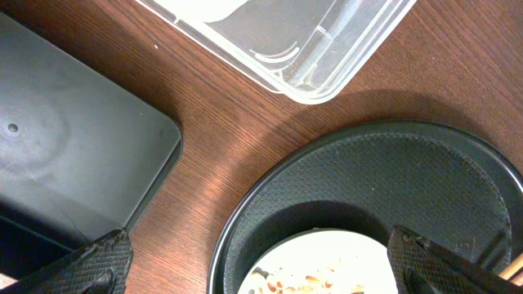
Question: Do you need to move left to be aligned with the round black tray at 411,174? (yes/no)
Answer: No

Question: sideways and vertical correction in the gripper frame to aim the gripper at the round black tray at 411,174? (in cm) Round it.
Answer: Right by 16 centimetres and down by 7 centimetres

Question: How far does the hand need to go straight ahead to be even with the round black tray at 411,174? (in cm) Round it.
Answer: 16 centimetres

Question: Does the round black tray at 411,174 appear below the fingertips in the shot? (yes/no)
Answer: No

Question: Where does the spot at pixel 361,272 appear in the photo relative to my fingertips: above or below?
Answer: Below

